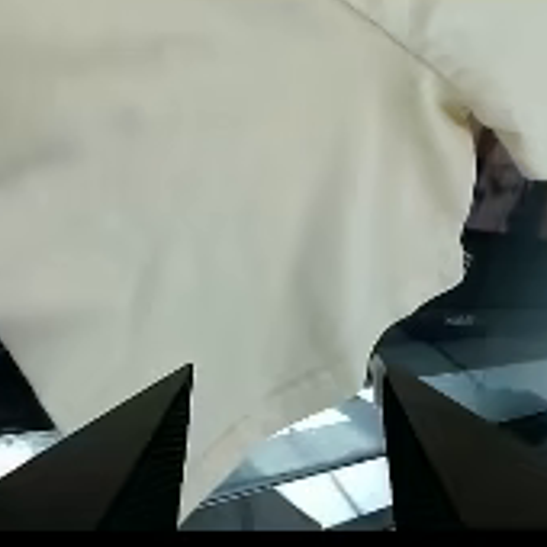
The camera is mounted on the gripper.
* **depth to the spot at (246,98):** 23.0 cm
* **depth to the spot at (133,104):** 20.8 cm
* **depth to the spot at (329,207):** 27.3 cm
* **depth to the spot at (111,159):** 21.1 cm
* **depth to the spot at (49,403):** 22.9 cm
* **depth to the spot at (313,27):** 23.7 cm
